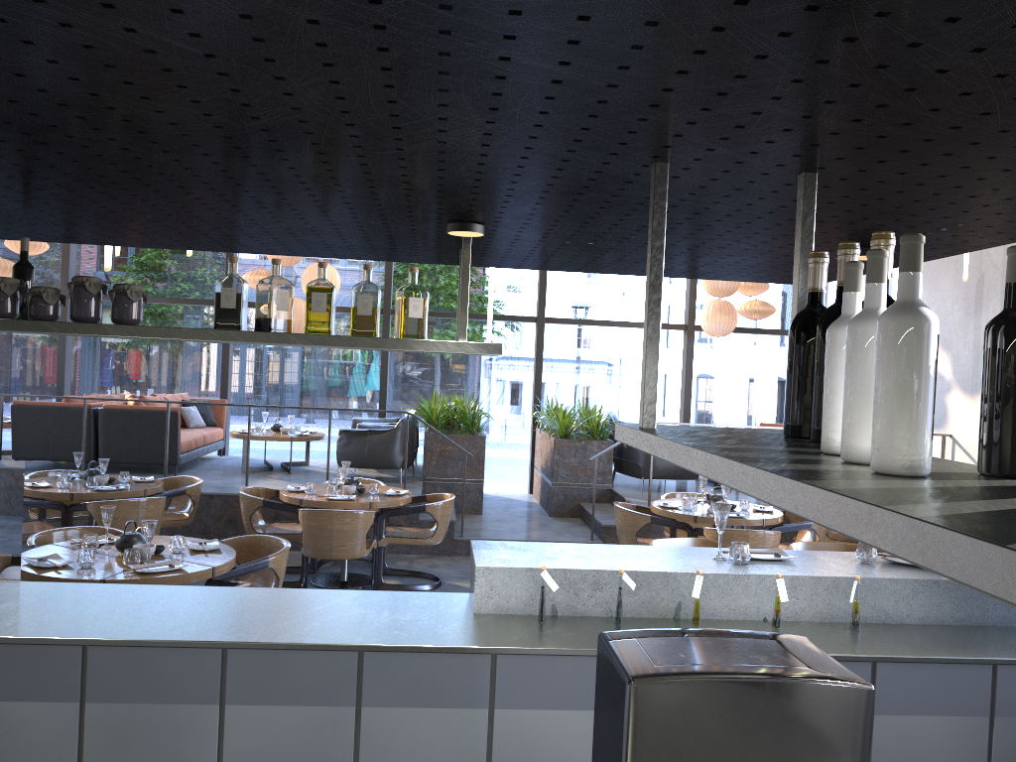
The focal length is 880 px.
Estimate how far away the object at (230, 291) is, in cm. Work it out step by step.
Endpoints: (233, 253), (230, 329)
True size ≈ 28.0 cm
Apparent size = sqrt((233 - 230)^2 + (329 - 253)^2) = 76 px
Distance = focal length * true size / apparent size = 880 * 28.0 / 76 = 324.2 cm
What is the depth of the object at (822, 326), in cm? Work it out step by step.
Endpoints: (854, 242), (811, 442)
True size ≈ 38.4 cm
Apparent size = sqrt((854 - 811)^2 + (442 - 242)^2) = 205 px
Distance = focal length * true size / apparent size = 880 * 38.4 / 205 = 164.8 cm
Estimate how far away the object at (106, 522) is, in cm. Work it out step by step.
Endpoints: (100, 506), (105, 552)
True size ≈ 25.7 cm
Apparent size = sqrt((105 - 100)^2 + (552 - 506)^2) = 46 px
Distance = focal length * true size / apparent size = 880 * 25.7 / 46 = 491.7 cm
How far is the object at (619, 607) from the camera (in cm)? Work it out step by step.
Endpoints: (623, 570), (619, 628)
True size ≈ 22.0 cm
Apparent size = sqrt((623 - 619)^2 + (628 - 570)^2) = 58 px
Distance = focal length * true size / apparent size = 880 * 22.0 / 58 = 333.8 cm
